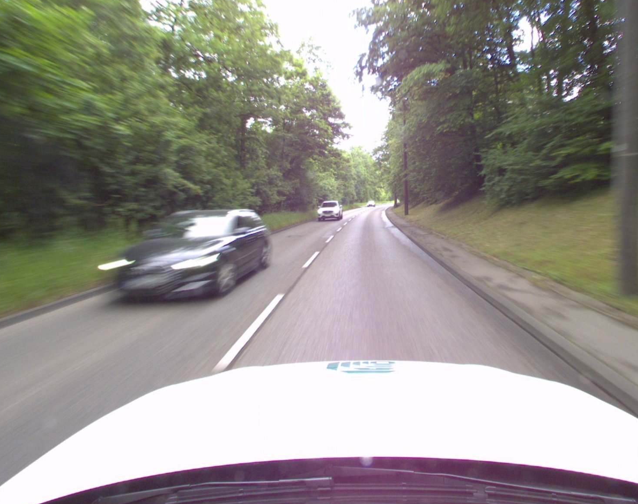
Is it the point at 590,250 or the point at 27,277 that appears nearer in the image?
the point at 27,277

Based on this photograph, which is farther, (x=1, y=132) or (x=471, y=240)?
(x=471, y=240)

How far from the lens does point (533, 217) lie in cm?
1240

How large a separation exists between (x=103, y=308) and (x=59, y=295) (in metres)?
1.06

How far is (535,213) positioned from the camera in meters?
12.6

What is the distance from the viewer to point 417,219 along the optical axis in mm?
26646

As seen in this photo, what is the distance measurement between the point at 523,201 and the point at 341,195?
60.0 m

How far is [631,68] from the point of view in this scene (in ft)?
15.3

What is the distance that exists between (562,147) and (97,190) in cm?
1384

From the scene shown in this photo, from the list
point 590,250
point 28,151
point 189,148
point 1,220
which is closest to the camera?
point 590,250

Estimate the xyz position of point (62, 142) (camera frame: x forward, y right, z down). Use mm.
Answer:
(8583, -5021, -2183)

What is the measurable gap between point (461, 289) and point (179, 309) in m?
4.54

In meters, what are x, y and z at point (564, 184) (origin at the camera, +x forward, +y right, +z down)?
(13.59, 8.48, -2.29)

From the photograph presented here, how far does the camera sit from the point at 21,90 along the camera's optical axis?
7835 millimetres

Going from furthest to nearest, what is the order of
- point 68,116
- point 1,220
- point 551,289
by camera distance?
point 1,220, point 68,116, point 551,289

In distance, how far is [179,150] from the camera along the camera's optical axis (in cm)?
1534

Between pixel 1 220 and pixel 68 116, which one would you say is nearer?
pixel 68 116

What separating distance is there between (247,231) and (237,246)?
101 cm

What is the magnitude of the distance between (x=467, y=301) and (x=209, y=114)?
54.6ft

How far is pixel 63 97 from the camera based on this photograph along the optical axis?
880 cm

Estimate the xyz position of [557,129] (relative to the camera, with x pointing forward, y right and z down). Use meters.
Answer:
(11.78, 7.25, -3.63)

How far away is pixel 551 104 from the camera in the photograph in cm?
1422

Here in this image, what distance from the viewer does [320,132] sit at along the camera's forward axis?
1551 inches
